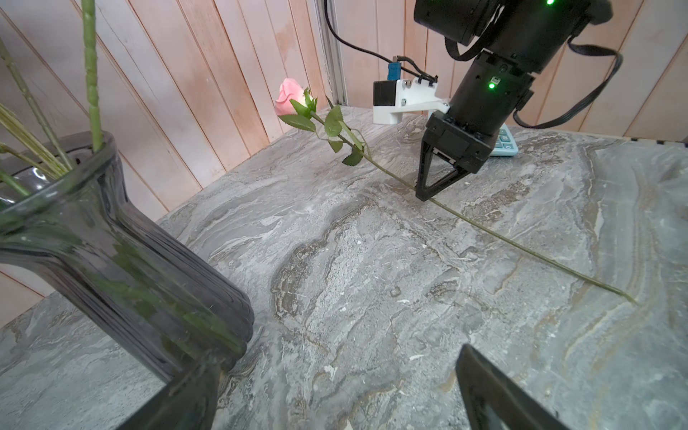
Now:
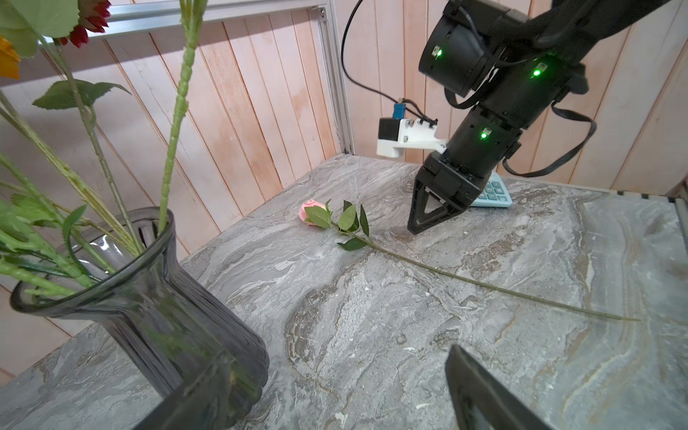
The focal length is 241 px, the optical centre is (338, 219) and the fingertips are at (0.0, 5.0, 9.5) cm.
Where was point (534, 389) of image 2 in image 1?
[535, 338]
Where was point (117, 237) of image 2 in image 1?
[48, 169]
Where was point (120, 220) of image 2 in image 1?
[51, 149]
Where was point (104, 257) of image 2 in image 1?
[28, 189]
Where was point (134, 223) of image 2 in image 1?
[69, 152]
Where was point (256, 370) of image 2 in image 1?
[240, 326]
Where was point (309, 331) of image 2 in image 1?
[297, 286]
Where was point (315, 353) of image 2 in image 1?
[303, 308]
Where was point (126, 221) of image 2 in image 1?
[58, 151]
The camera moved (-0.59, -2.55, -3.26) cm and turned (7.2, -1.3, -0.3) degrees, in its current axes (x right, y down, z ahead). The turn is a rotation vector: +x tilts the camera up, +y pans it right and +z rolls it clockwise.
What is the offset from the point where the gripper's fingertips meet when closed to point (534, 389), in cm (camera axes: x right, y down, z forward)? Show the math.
In image 1: (535, 338)
Lens distortion: small
Corrected for the turn = (535, 338) rotated by (-7.2, 1.3, 0.3) degrees = (559, 383)
Parallax in x = 559 - 534 = 25 px
Pixels from centre = 559 - 338 = 221 px
Depth = (focal length * move right - pixels from centre * move ahead) / parallax = (241 * (-0.59) - 221 * (-3.26)) / 25 = (-142.19 - (-720.46)) / 25 = 578.27 / 25 = 23.1 cm
Right of the camera ~ 19.0 cm
Down from the camera ~ 15.3 cm
Offset = (right, down, depth) - fingertips = (19.0, 15.3, 23.1) - (0.0, 5.0, 9.5) = (19.0, 10.3, 13.6) cm
Would the fingertips close on that exact spot? no
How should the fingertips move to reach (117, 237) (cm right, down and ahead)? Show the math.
In image 1: (48, 169)
Lens distortion: small
Corrected for the turn = (48, 169) rotated by (-7.2, 1.3, 0.3) degrees = (66, 199)
Parallax in x = 66 - 117 = -51 px
Pixels from centre = 66 - 338 = -272 px
Depth = (focal length * move right - pixels from centre * move ahead) / parallax = (241 * (-0.59) - (-272) * (-3.26)) / (-51) = (-142.19 - 886.72) / (-51) = -1028.91 / (-51) = 20.2 cm
Right of the camera = (x - centre x) * depth / focal length = (117 - 338) * 20.2 / 241 = -18.5 cm
Down from the camera = (y - centre y) * depth / focal length = (237 - 219) * 20.2 / 241 = 1.5 cm
Offset = (right, down, depth) - fingertips = (-18.5, 1.5, 20.2) - (0.0, 5.0, 9.5) = (-18.5, -3.5, 10.7) cm
Would the fingertips close on that exact spot? no
